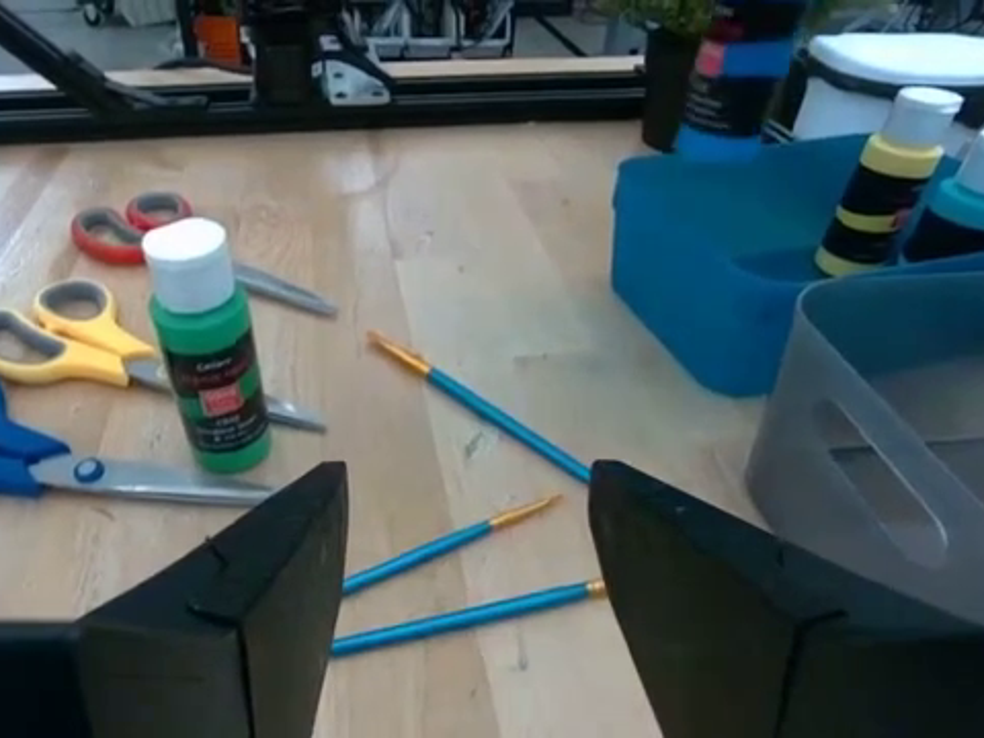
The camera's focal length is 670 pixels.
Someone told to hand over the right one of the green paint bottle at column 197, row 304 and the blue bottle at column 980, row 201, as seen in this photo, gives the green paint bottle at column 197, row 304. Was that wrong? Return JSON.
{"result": "yes"}
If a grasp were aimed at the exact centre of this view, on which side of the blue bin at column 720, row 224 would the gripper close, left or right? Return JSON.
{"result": "left"}
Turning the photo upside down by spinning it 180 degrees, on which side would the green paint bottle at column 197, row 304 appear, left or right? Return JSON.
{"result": "right"}
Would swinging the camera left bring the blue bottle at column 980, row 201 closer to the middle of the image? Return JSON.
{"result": "no"}
